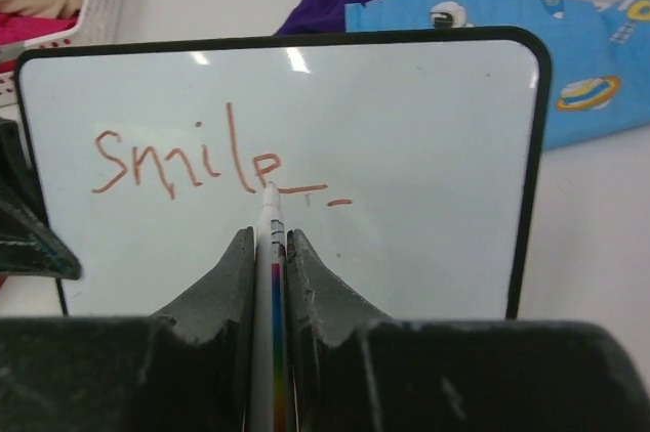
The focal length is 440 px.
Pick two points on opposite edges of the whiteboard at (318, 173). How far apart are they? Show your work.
Physical span: about 29.2 cm
Edge pixels: (36, 173), (535, 173)
Apparent span = 535 - 36 = 499 px
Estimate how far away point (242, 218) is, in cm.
25.3
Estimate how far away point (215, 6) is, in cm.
63.1
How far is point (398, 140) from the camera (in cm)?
21.3
